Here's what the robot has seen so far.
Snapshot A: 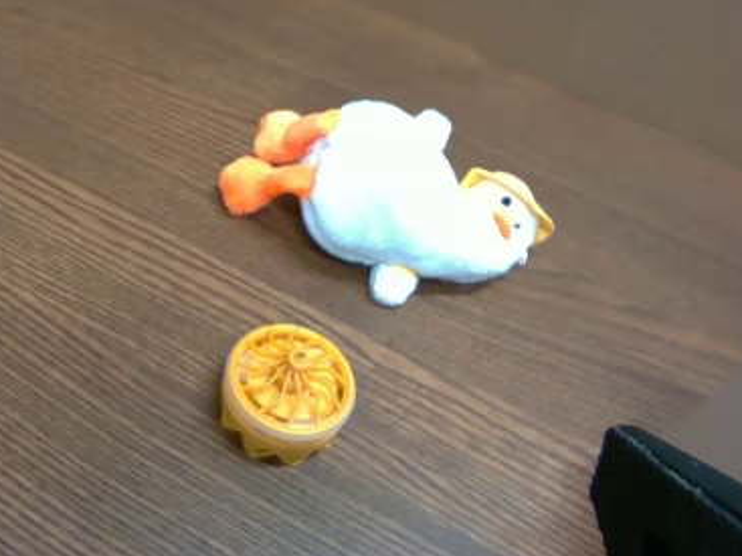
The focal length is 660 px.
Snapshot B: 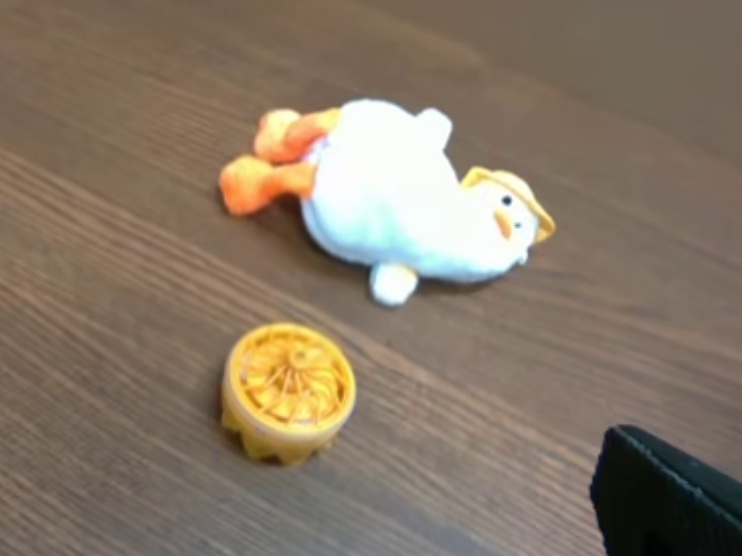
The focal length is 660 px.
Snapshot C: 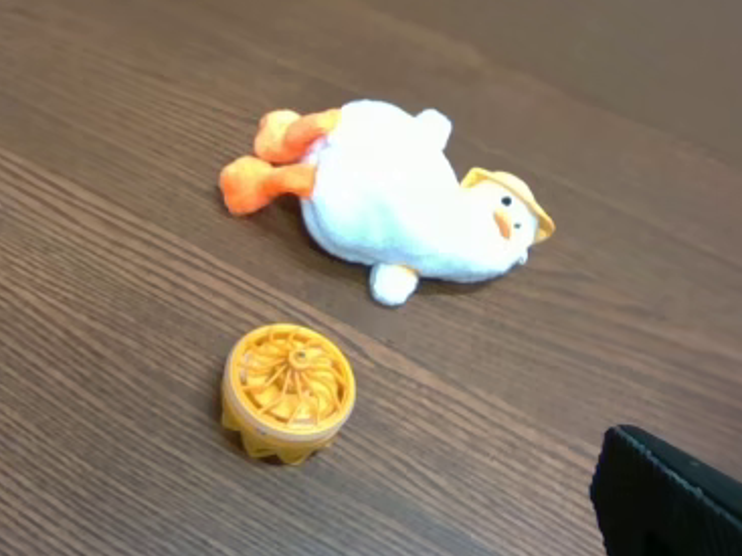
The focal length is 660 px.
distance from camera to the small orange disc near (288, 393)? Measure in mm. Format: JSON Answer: {"answer_mm": 247}
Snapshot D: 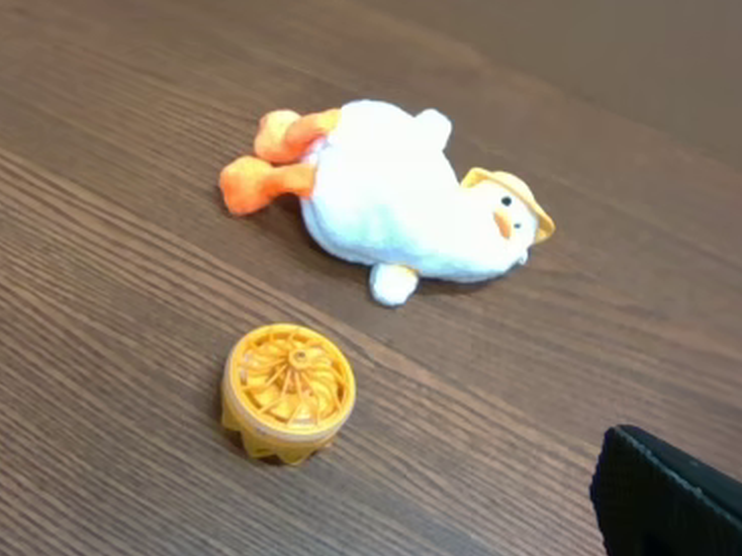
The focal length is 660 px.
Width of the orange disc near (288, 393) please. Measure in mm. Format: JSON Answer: {"answer_mm": 51}
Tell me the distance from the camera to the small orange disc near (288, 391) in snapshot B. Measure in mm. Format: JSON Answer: {"answer_mm": 246}
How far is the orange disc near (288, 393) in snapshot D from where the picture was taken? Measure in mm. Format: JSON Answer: {"answer_mm": 246}
